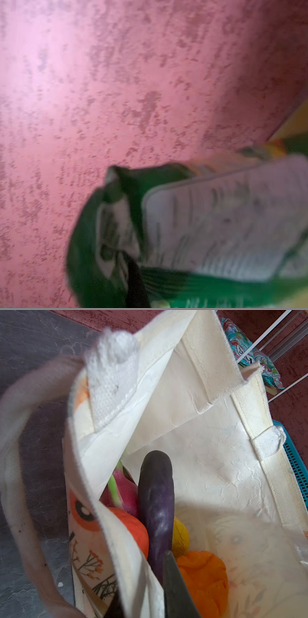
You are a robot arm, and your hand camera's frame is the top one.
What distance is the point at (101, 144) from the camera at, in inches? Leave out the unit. 9.3
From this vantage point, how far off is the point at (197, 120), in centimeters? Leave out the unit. 22.7
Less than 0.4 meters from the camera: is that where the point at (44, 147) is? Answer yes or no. yes
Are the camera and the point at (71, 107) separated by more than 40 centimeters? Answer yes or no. no
